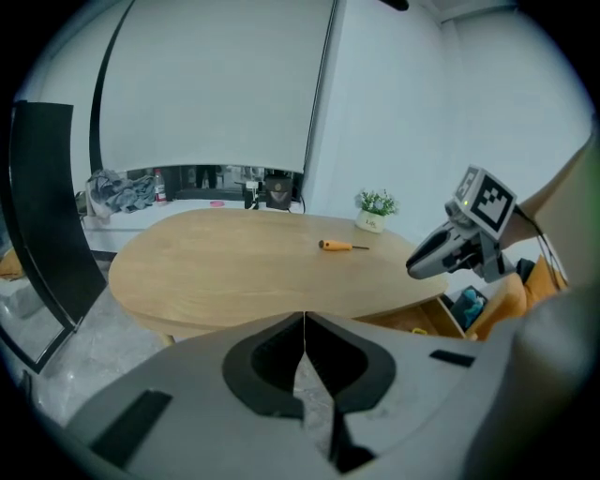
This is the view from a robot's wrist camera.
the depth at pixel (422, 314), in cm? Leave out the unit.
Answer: 32.1
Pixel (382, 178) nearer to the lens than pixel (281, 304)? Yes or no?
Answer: no
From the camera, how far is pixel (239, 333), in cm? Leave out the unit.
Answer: 6.7
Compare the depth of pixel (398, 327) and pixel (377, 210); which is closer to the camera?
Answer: pixel (398, 327)
